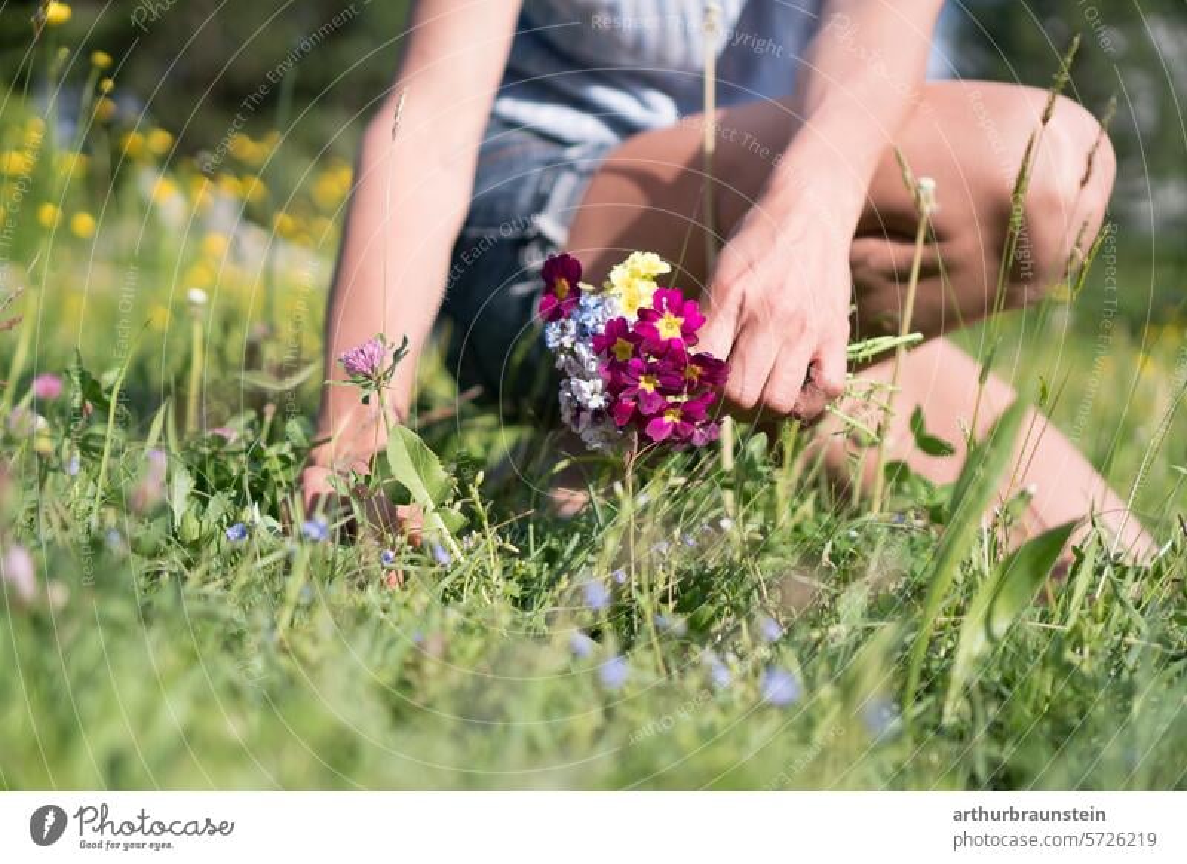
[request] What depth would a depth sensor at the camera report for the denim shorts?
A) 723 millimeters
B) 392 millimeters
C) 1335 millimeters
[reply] C
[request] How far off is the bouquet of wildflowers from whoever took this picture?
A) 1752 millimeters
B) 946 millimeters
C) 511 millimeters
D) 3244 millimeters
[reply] B
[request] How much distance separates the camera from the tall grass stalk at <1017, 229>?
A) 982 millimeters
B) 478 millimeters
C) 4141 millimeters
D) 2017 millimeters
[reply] A
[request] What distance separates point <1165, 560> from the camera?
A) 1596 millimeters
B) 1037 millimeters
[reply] B
